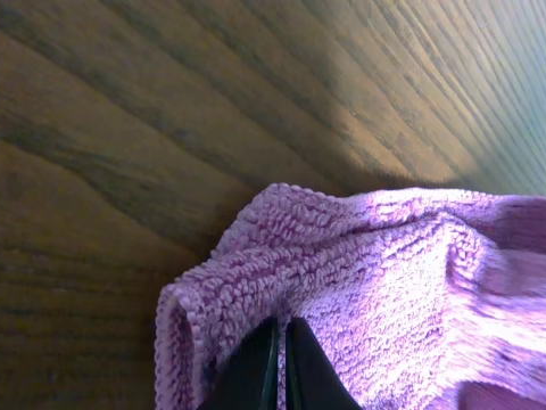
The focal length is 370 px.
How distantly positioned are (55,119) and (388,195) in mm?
96

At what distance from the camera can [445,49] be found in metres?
0.14

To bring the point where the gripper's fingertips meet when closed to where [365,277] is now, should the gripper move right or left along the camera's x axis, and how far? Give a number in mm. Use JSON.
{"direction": "right", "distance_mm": 27}

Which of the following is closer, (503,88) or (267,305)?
(267,305)

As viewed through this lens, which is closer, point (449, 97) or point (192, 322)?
point (192, 322)

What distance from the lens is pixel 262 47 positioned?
87 mm

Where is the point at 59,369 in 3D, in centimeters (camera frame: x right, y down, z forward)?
(-4.1, 3.1, 7.0)

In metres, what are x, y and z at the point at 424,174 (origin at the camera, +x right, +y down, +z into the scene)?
(0.059, -0.012, 0.142)

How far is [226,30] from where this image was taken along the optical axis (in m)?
0.08

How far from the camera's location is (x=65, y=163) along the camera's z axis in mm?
65

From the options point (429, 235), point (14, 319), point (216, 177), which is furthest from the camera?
point (429, 235)

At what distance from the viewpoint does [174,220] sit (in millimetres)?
80

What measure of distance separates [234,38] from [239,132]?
0.02 m

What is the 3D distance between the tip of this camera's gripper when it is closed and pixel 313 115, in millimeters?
59

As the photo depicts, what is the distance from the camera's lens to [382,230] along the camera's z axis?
11.7 cm

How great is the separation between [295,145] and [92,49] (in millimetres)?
51

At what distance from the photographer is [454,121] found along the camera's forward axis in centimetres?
15.0

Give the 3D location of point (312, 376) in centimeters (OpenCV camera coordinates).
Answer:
(0.7, 3.0, 6.4)

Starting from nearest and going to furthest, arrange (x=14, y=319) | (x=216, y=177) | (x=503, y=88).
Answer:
(x=14, y=319), (x=216, y=177), (x=503, y=88)

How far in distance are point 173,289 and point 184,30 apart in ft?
0.17

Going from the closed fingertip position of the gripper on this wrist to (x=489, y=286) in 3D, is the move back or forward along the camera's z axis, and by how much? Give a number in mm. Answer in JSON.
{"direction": "forward", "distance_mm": 48}

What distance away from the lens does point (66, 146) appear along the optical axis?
0.07 metres

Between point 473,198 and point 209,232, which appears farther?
point 473,198

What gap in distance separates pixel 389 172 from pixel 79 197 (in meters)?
0.10

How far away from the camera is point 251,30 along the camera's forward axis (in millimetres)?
84

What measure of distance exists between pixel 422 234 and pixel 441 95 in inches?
2.17

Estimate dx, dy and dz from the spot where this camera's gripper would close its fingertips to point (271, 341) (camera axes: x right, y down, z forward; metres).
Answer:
(-0.001, -0.005, -0.016)
